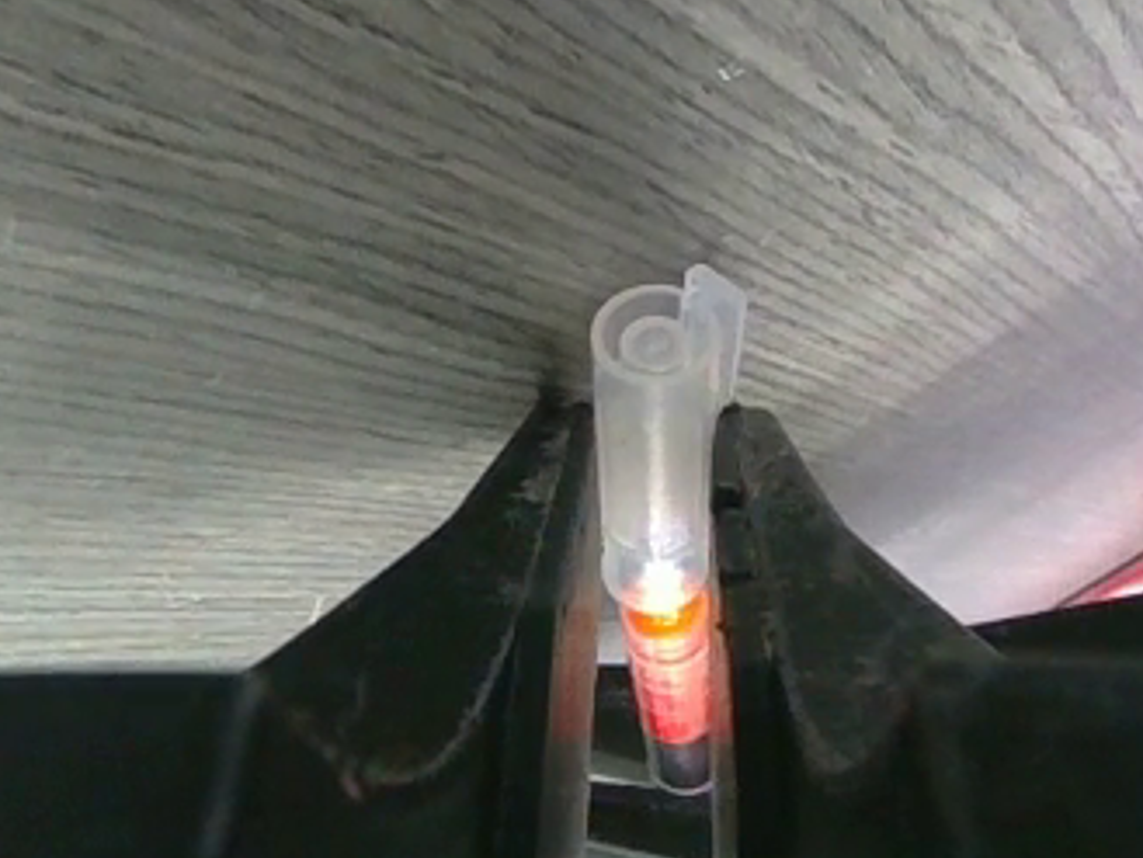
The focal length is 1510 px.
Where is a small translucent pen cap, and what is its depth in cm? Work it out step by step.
Pixel: (668, 328)
Endpoints: (668, 286), (668, 606)
Apparent span = 606 - 286 = 320 px
Actual span: about 3.0 cm
Depth = focal length * actual span / apparent span = 1510 * 3.0 / 320 = 14.2 cm
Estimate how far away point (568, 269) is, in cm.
12.3
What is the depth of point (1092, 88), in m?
0.14
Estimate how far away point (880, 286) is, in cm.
16.3
